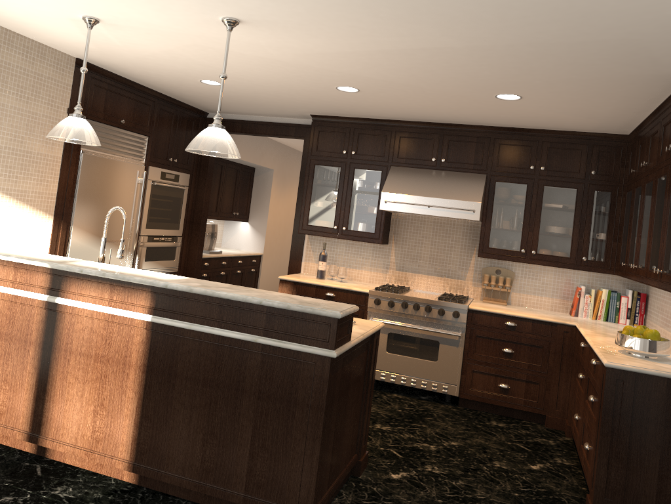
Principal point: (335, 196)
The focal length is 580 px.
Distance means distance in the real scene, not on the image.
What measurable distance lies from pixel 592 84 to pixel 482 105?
1061 mm

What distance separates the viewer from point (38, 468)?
10.2 feet

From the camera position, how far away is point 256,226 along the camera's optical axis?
342 inches

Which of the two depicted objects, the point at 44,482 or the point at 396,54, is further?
the point at 396,54

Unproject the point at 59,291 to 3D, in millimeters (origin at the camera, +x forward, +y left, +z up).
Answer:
(3218, 1533, -521)

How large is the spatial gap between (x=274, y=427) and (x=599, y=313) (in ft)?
11.9

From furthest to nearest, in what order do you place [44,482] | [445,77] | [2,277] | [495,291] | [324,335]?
[495,291]
[445,77]
[2,277]
[44,482]
[324,335]

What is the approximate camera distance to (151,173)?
19.3 ft

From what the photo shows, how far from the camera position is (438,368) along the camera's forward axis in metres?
5.20

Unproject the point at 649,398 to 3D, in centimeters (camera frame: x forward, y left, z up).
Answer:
(322, -175, -112)

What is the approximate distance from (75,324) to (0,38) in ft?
7.31

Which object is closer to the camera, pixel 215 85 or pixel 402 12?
pixel 402 12

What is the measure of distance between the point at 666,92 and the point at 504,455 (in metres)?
2.71

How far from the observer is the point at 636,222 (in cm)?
452

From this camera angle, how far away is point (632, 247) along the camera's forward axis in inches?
180

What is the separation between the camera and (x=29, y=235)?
4.51m

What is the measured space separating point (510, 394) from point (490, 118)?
2426 mm

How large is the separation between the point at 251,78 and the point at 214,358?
256 centimetres

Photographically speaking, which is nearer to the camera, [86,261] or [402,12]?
[402,12]

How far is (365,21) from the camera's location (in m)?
3.10

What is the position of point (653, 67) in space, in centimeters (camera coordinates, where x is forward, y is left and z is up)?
(327, -180, 73)

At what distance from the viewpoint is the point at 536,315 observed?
5.02 metres

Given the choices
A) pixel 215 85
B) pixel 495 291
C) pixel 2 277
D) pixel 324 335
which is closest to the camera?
pixel 324 335
